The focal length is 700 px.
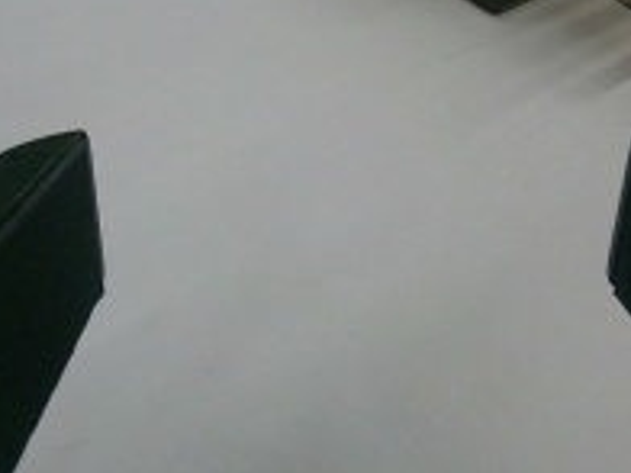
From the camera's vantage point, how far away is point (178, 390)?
0.182 meters

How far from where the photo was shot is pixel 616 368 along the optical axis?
18.9 centimetres

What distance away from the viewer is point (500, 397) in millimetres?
183

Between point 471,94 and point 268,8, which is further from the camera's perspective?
point 268,8

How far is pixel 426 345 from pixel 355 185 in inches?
2.48

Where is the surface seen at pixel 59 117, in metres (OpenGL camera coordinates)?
(-0.093, 0.043, -0.251)

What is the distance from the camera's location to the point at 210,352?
190 mm

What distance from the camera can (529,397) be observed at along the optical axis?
0.183m

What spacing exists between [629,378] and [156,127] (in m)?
0.171

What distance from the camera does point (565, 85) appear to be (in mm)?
269

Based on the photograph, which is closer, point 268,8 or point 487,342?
point 487,342

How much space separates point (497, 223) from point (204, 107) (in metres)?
0.113

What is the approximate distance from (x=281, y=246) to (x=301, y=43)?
0.354ft

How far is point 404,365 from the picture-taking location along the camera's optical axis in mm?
189

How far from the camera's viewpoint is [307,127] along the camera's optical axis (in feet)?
0.820

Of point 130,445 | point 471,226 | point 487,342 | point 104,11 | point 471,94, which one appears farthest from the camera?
point 104,11

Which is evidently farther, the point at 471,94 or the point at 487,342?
the point at 471,94

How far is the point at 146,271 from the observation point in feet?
0.678

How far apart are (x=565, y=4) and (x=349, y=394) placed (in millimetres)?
216

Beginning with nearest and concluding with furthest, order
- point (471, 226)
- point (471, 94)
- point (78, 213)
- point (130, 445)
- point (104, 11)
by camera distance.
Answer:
point (78, 213)
point (130, 445)
point (471, 226)
point (471, 94)
point (104, 11)

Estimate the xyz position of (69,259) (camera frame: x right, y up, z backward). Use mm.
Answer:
(-33, -3, -93)

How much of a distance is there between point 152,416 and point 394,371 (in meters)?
0.063

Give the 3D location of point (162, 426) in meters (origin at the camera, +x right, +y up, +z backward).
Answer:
(-0.038, -0.047, -0.176)
